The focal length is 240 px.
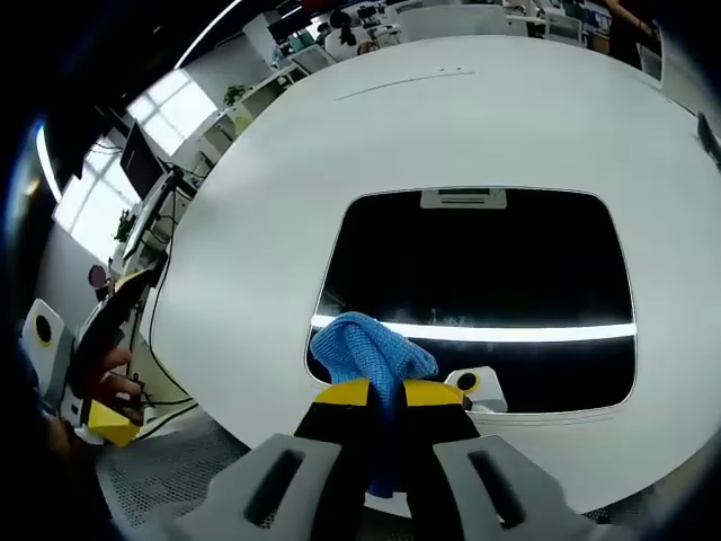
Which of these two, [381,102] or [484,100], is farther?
[381,102]

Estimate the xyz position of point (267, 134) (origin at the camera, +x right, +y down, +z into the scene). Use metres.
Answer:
(-0.254, -0.336, 0.456)

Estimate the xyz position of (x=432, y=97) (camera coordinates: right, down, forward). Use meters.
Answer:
(0.089, -0.268, 0.276)

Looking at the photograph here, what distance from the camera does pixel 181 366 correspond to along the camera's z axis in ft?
0.738

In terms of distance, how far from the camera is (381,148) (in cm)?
24.9

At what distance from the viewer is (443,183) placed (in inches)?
7.60

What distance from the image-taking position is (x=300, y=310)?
189 mm

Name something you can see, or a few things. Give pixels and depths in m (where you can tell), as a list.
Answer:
- blue cleaning cloth (372, 352): 0.106 m
- dark mirror (484, 271)
- white desk (259, 225): 0.269 m

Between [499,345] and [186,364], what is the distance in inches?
13.54

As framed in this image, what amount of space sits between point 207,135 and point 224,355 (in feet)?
16.626

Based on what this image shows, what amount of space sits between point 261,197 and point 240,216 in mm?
44

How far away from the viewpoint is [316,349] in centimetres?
12.3

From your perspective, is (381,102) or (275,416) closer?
(275,416)

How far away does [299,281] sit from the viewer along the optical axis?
0.203 meters

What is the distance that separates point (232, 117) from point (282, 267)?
422.3 centimetres

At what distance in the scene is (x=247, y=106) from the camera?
2.616 m

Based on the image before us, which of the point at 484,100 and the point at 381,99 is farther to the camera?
the point at 381,99

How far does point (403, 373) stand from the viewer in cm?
10.5
